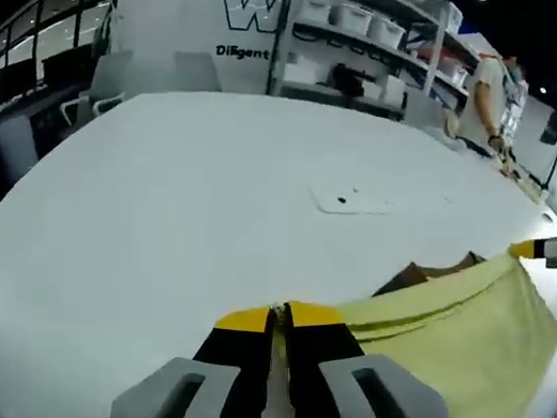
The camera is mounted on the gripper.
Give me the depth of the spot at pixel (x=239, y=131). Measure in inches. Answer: 15.0 inches.
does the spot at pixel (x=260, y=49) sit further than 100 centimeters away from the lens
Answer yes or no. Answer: Yes.
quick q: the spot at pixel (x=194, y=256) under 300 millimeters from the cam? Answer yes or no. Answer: Yes.
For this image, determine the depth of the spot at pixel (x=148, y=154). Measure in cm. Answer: 27.0 centimeters.
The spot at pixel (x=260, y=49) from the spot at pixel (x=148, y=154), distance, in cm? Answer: 221.2 centimeters.
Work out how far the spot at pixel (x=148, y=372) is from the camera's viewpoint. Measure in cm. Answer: 8.6 centimeters.
